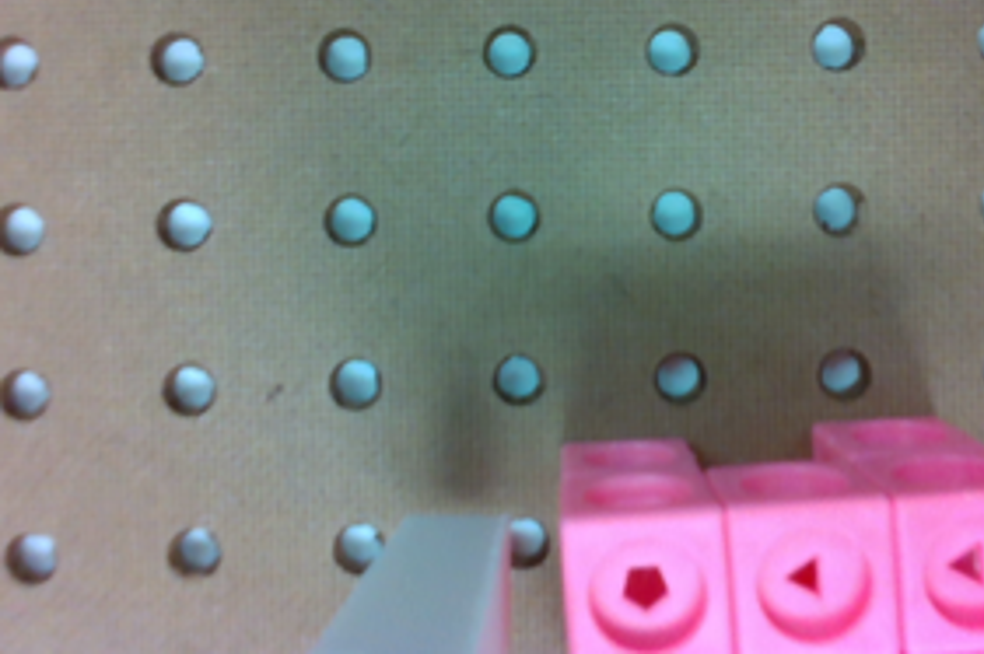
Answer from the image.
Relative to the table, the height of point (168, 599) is 0.0in.
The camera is 6.5in above the table.
